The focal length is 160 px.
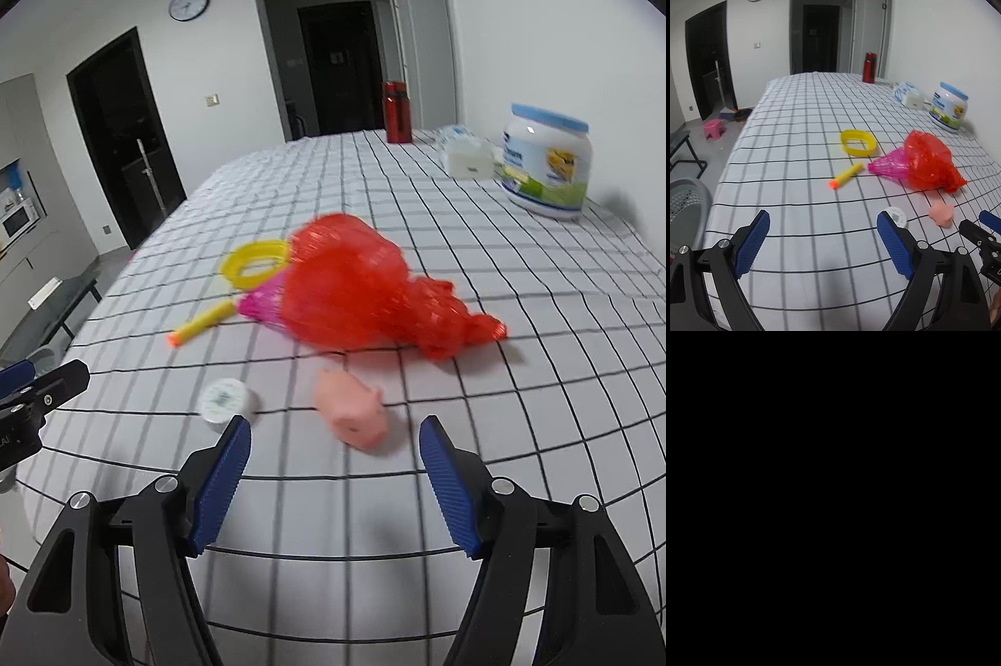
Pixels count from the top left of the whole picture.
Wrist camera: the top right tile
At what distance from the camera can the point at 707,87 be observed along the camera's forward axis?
6.201 ft

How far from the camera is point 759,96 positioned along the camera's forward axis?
201.4 centimetres

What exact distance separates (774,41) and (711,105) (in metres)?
1.76

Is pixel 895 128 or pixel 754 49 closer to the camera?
pixel 895 128

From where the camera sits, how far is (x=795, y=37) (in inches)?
92.45

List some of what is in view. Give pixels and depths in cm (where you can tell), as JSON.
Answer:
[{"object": "bed", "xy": [813, 107], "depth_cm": 45.4}, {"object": "crumpled red plastic bag", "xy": [931, 160], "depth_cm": 19.3}, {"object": "yellow ring", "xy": [858, 142]}]

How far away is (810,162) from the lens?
27.4 centimetres

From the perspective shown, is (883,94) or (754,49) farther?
(754,49)

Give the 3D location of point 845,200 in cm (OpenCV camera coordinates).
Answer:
(1.6, 5.1, 22.1)

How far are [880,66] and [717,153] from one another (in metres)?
2.22

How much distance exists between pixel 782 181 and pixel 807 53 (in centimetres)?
359.6

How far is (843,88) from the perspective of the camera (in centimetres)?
65.0

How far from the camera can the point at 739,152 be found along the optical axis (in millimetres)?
280

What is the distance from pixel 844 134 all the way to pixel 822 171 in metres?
0.11

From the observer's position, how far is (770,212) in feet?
0.64

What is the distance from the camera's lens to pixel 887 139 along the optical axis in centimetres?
35.2

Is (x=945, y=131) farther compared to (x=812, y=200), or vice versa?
(x=945, y=131)

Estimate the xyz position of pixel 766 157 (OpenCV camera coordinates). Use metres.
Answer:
(-0.129, -0.016, 0.274)
